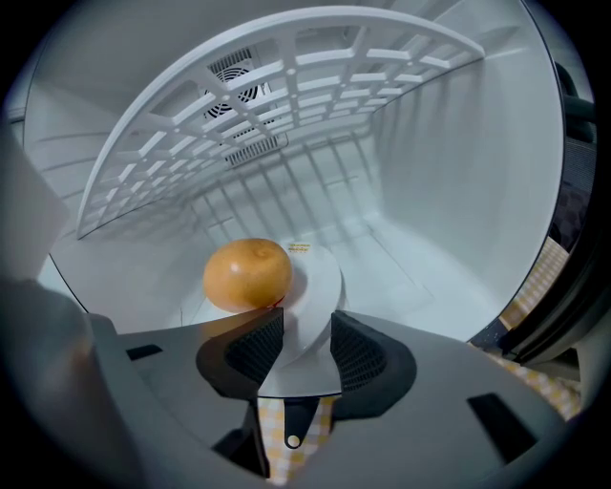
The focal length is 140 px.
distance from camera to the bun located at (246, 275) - 10.3 centimeters
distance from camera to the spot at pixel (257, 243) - 11.3 centimeters
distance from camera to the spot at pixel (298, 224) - 23.9 centimeters
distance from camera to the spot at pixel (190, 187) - 19.9 centimeters
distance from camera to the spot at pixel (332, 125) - 17.0 centimeters
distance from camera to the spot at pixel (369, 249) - 17.4 centimeters
